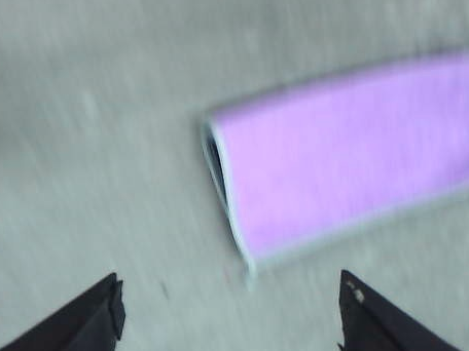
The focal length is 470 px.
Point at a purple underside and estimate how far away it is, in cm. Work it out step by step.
Pixel: (321, 156)
Opposite edges: (339, 78), (382, 213)
Apparent span = sqrt((382 - 339)^2 + (213 - 78)^2) = 142 px
Physical span: about 10.9 cm
Depth = focal length * physical span / apparent span = 470 * 10.9 / 142 = 36.1 cm
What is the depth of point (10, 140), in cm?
29.2
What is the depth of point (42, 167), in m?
0.297
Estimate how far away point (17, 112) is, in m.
0.294
